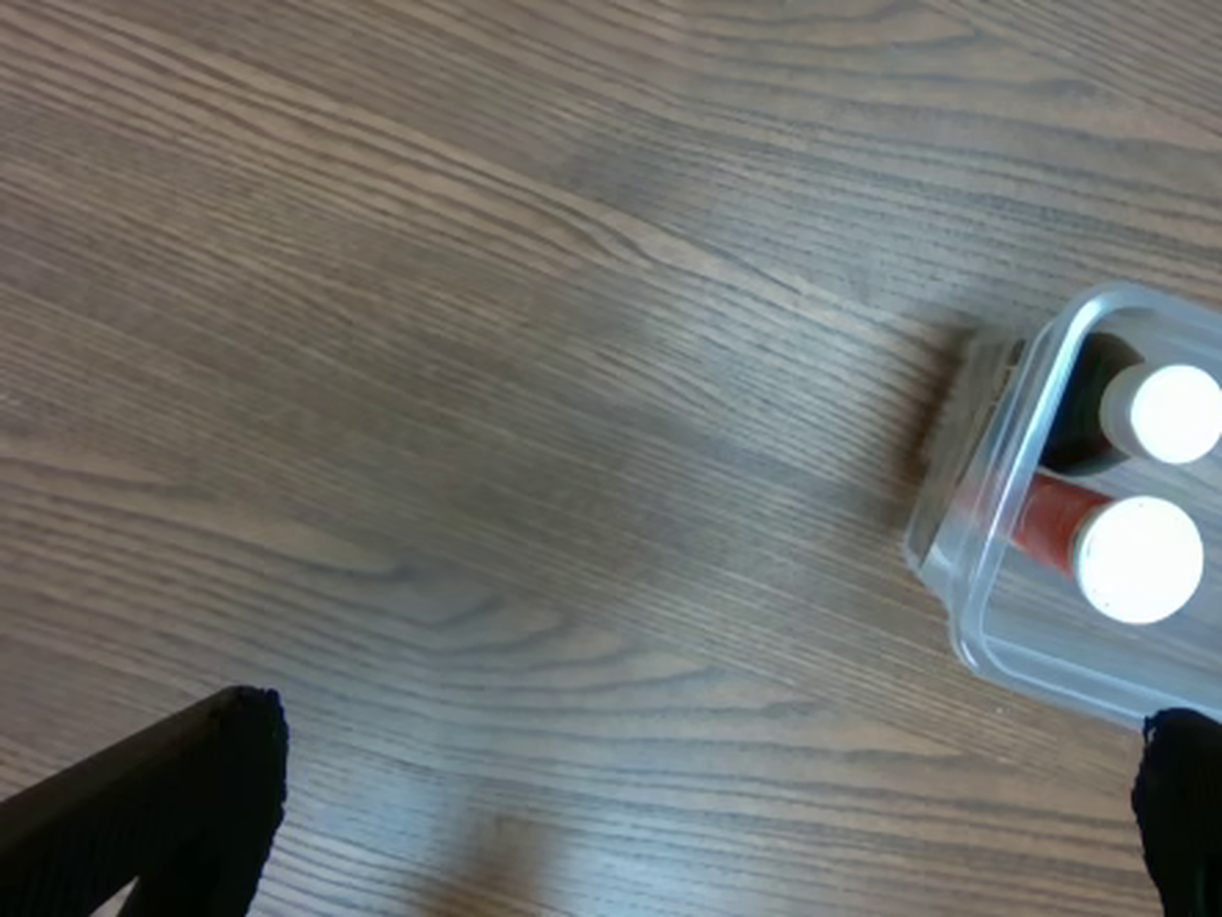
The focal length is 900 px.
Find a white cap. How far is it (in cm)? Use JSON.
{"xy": [1135, 549], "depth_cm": 23.7}
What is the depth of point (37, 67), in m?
0.33
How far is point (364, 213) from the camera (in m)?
0.35
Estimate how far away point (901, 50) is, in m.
0.36
